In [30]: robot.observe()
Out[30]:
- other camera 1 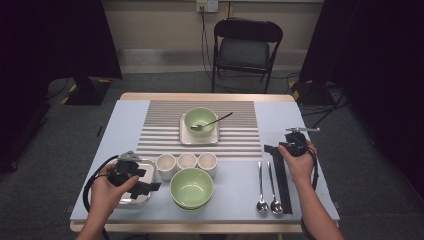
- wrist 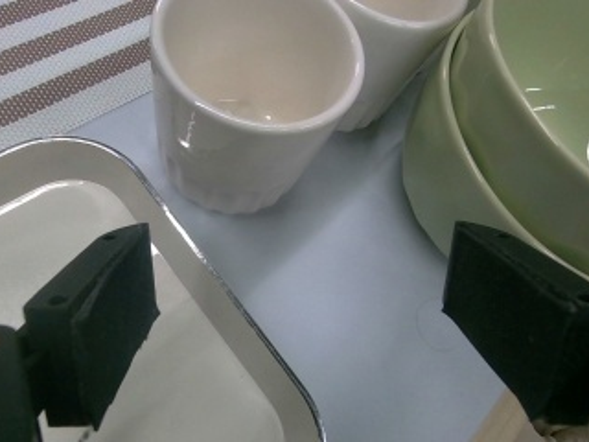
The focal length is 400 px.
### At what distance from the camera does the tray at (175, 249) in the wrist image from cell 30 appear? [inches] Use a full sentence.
Judging by eye, the tray at (175, 249) in the wrist image from cell 30 is 5.5 inches from the camera.

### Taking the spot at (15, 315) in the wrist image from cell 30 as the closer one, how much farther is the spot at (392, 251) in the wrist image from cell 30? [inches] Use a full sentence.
Behind the spot at (15, 315) in the wrist image from cell 30, at a greater camera distance, sits the spot at (392, 251) in the wrist image from cell 30, by 2.3 inches.

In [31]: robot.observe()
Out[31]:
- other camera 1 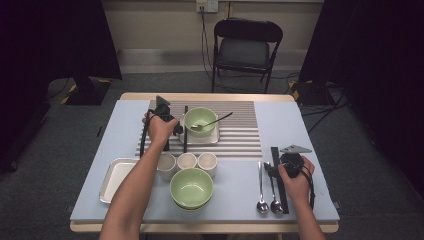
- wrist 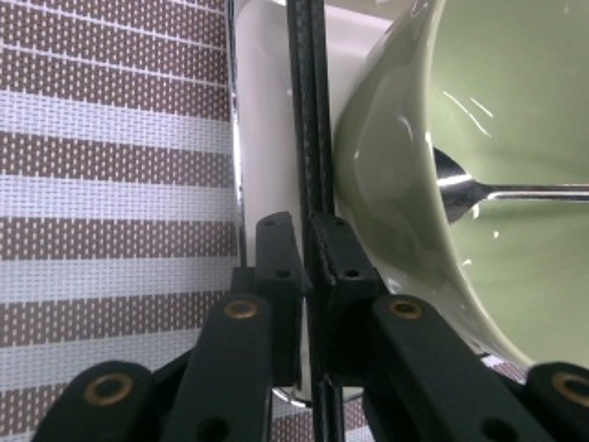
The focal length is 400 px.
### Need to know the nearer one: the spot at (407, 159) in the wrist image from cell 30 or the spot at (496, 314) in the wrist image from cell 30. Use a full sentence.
The spot at (407, 159) in the wrist image from cell 30 and the spot at (496, 314) in the wrist image from cell 30 differ in depth, and the closer of them is the spot at (496, 314) in the wrist image from cell 30.

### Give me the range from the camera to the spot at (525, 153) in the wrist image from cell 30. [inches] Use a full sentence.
In camera coordinates, the spot at (525, 153) in the wrist image from cell 30 has a depth of 4.4 inches.

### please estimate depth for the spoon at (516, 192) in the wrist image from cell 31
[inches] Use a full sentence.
The z-distance from the camera to the spoon at (516, 192) in the wrist image from cell 31 is 5.9 inches.

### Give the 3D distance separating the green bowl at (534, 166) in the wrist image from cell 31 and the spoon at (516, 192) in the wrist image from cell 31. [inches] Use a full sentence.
The real-world distance between the green bowl at (534, 166) in the wrist image from cell 31 and the spoon at (516, 192) in the wrist image from cell 31 is approximately 1.3 inches.

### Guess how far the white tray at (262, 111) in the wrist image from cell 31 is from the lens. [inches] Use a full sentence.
In camera coordinates, the white tray at (262, 111) in the wrist image from cell 31 has a depth of 5.4 inches.

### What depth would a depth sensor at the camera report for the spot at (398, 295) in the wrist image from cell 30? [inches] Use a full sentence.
The spot at (398, 295) in the wrist image from cell 30 sits 6.9 inches from the camera.

